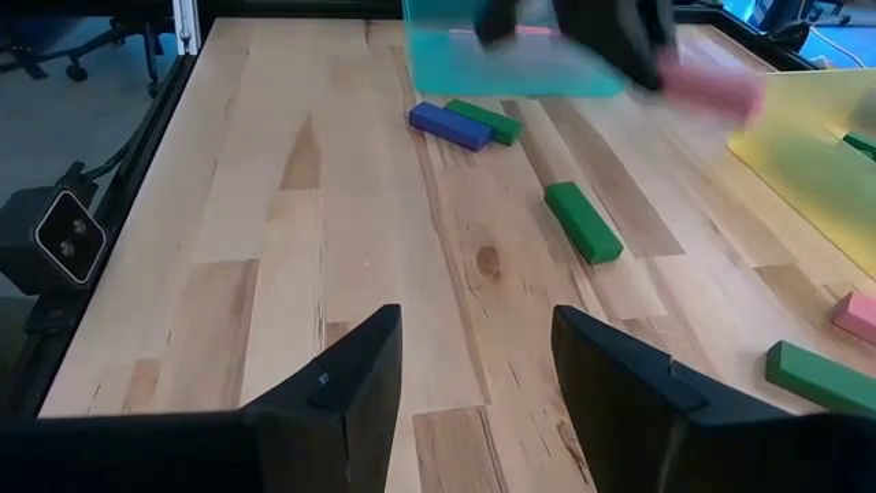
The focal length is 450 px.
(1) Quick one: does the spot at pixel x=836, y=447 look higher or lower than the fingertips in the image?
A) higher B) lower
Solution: B) lower
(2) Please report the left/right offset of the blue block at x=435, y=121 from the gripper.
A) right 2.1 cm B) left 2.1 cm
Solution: B) left 2.1 cm
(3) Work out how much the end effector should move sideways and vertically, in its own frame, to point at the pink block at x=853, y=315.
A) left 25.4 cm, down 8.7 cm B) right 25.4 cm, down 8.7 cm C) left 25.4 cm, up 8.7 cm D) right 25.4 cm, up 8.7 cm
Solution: B) right 25.4 cm, down 8.7 cm
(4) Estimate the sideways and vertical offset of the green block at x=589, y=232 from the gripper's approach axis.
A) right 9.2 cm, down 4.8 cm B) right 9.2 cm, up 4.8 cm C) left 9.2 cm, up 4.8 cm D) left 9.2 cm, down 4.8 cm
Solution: A) right 9.2 cm, down 4.8 cm
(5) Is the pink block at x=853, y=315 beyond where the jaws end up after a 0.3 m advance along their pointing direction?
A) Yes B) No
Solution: B) No
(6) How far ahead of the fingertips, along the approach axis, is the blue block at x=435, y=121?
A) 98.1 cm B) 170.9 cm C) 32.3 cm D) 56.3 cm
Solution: C) 32.3 cm
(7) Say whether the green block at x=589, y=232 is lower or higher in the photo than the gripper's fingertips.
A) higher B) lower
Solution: A) higher
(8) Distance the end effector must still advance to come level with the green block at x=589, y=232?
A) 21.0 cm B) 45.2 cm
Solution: A) 21.0 cm
